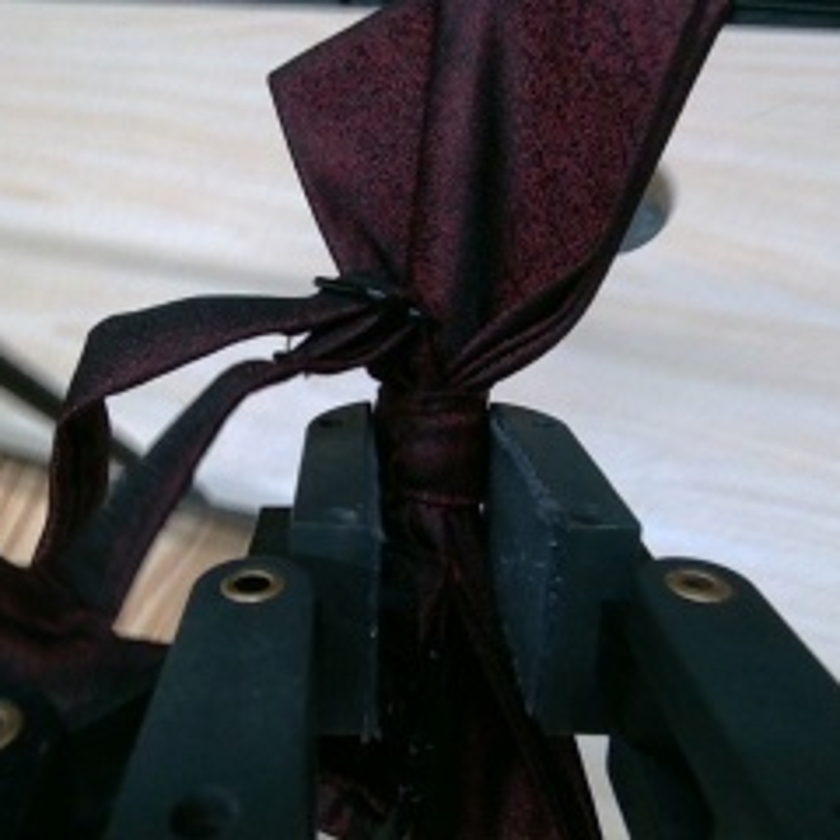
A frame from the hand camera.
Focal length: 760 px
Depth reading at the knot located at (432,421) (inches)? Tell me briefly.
The knot located at (432,421) appears at a camera distance of 3.7 in.
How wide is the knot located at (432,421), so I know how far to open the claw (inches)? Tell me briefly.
The physical width of the knot located at (432,421) comes out to 0.5 in.
